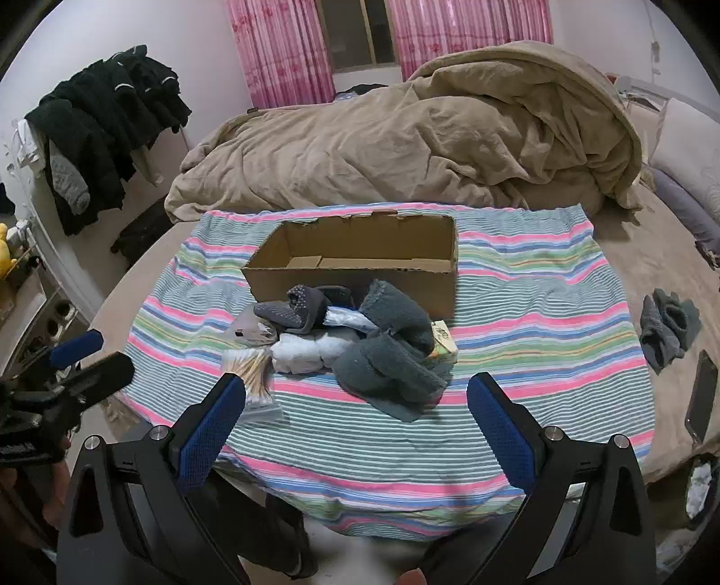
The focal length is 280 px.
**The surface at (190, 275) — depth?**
18.9 in

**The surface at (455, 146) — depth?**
16.7 in

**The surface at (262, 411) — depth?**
9.5 in

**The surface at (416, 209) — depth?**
18.0 in

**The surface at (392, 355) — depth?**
8.0 in

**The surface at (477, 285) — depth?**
13.1 in

